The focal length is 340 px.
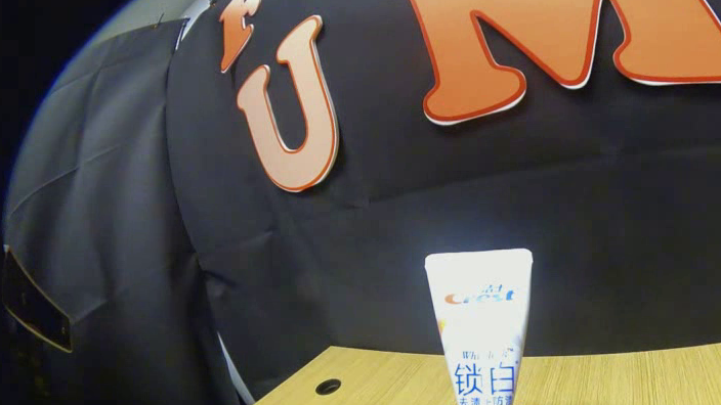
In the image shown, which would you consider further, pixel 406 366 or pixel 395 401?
pixel 406 366

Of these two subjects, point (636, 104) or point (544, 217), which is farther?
point (544, 217)

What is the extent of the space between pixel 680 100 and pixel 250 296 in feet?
2.845

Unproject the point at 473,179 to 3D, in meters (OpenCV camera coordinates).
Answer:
(0.128, -0.033, 0.363)

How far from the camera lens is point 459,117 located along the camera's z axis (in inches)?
13.73

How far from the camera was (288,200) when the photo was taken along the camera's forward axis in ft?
1.992

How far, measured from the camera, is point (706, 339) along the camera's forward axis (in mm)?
196

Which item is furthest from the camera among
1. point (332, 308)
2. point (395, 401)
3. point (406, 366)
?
point (332, 308)

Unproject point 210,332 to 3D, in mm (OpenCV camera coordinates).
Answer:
(-438, 349, 766)

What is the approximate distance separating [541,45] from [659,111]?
5.41 inches

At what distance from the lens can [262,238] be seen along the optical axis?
0.699m

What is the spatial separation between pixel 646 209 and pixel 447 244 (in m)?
0.255

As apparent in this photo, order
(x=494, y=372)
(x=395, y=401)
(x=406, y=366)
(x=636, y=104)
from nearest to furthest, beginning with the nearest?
(x=494, y=372) < (x=636, y=104) < (x=395, y=401) < (x=406, y=366)

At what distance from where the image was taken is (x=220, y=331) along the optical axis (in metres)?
0.819

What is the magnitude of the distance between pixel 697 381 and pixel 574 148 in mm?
344

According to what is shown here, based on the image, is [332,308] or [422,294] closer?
[422,294]

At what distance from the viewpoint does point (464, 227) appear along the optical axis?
1.286 feet

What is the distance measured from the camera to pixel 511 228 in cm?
35.0

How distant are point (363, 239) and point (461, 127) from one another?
252mm

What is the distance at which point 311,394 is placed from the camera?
1.661ft

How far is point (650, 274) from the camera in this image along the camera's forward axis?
244mm

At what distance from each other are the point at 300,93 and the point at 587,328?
574 mm

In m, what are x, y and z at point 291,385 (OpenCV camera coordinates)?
(-0.172, 0.393, 0.566)
